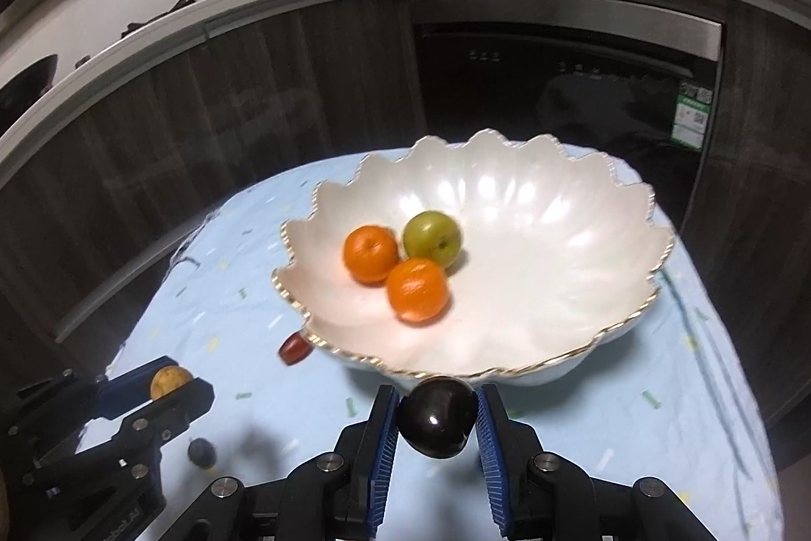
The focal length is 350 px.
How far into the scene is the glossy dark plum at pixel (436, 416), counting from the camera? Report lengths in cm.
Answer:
about 10.3 cm
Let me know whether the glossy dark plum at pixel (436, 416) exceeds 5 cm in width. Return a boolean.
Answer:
false
